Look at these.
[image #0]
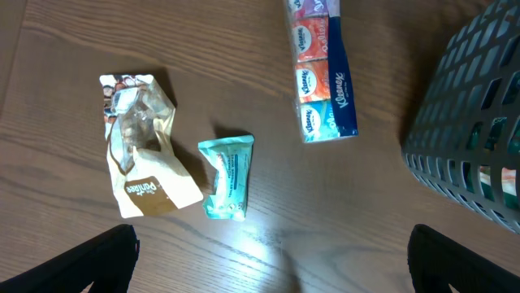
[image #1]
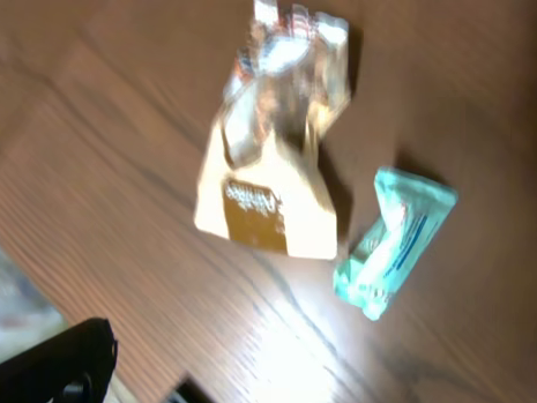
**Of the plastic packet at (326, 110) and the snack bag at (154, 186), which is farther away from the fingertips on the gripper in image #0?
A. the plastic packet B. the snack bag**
B

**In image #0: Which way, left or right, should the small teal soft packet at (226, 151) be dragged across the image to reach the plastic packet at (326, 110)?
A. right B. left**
A

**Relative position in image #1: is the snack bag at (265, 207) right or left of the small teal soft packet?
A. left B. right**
A

